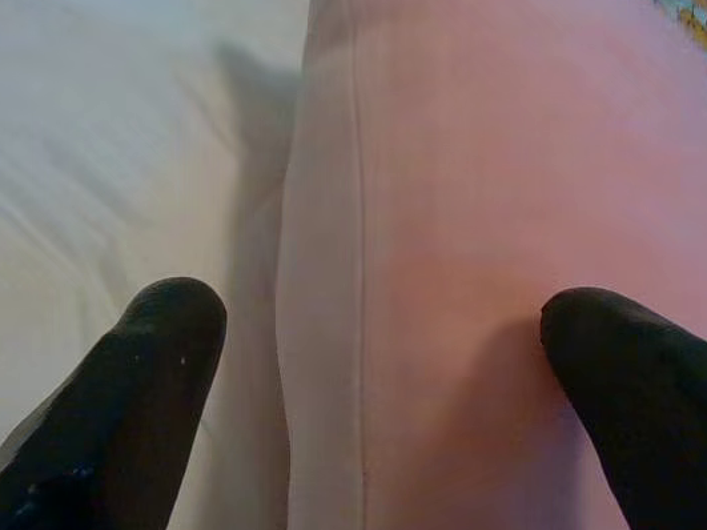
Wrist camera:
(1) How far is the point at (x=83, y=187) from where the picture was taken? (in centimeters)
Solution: Estimated at 22.5 cm.
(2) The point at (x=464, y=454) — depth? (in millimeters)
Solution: Roughly 97 mm.
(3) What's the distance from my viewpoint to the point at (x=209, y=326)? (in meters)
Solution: Depth: 0.093 m.
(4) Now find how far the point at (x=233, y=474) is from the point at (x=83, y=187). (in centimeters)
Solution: Straight line: 13.2 cm.
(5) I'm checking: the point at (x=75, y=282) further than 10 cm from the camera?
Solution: Yes
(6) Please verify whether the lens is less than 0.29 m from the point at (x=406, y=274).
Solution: Yes
